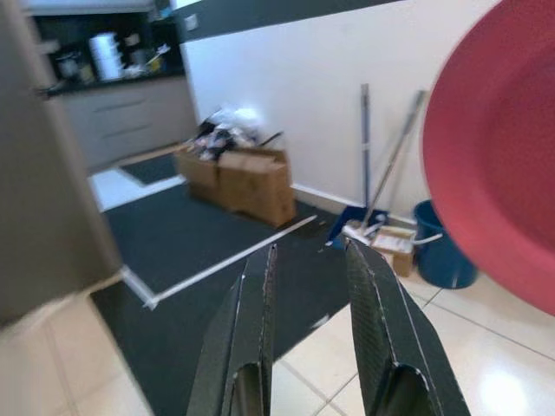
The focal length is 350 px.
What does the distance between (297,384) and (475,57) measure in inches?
38.91

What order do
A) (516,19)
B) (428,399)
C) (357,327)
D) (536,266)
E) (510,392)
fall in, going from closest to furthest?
(428,399), (357,327), (516,19), (536,266), (510,392)

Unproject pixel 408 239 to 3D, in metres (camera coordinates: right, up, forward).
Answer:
(0.487, -0.121, 1.365)

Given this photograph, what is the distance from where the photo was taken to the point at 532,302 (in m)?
0.253

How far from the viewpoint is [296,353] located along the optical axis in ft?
3.550

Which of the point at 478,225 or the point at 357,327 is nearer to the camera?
the point at 357,327

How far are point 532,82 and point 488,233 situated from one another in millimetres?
117

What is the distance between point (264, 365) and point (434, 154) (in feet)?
0.847

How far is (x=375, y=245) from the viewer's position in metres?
1.355

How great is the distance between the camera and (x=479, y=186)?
0.276 meters

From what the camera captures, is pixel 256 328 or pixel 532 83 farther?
pixel 532 83

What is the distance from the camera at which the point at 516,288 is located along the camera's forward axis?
260 mm

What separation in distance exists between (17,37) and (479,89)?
1395mm

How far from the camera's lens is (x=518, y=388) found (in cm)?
93.0

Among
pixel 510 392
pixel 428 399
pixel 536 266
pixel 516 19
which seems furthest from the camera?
pixel 510 392

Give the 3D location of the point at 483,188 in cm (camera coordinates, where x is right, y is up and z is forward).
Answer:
(15.7, 1.5, 27.5)

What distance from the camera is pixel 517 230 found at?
26.4 cm

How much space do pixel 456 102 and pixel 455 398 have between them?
0.235 metres

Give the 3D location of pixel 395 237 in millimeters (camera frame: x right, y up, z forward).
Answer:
(443, -116, 1385)

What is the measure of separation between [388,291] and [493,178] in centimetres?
23.3

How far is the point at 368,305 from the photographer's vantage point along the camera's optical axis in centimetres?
8.4

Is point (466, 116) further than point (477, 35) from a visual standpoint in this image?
Yes

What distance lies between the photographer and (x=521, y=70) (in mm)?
190
